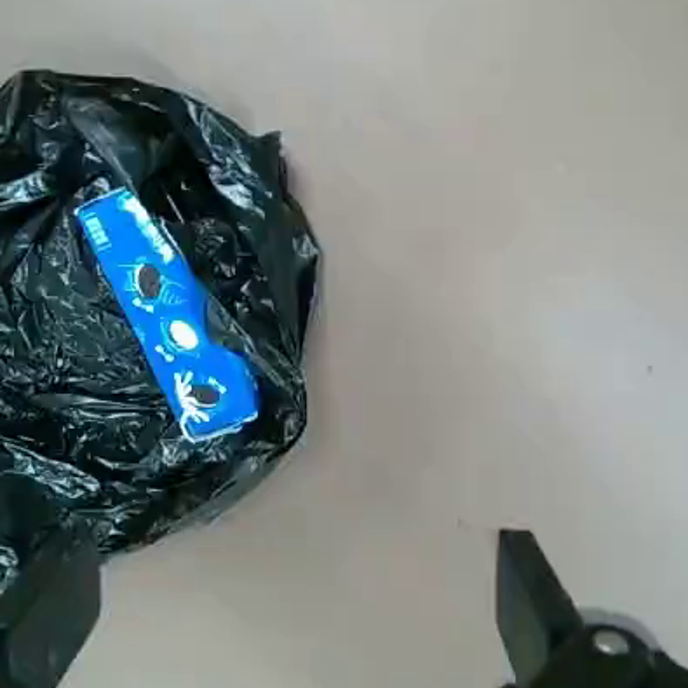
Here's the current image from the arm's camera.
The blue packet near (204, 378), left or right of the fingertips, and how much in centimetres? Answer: Roughly 8.6 cm to the left for the blue packet near (204, 378).
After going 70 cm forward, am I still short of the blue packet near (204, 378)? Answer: No.
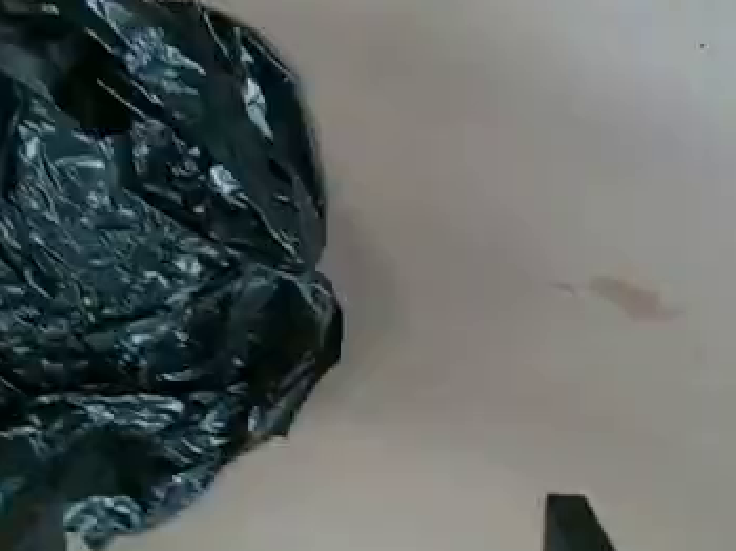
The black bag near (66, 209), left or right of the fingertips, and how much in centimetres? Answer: Roughly 18.7 cm to the left for the black bag near (66, 209).
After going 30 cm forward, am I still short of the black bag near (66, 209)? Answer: Yes.
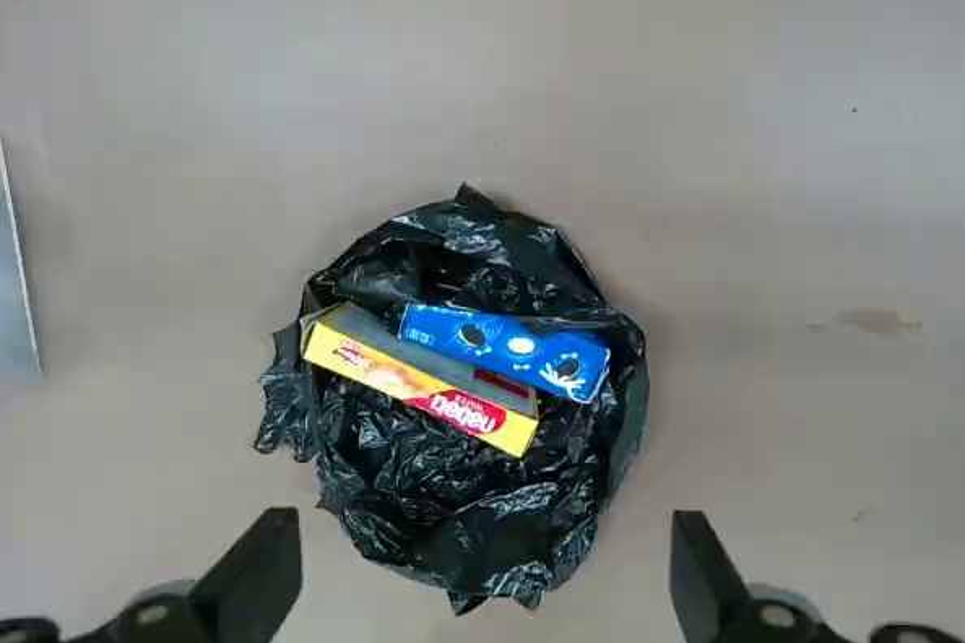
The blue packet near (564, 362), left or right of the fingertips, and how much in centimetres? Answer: Roughly 3.7 cm to the right for the blue packet near (564, 362).
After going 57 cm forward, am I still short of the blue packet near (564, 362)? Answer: No.
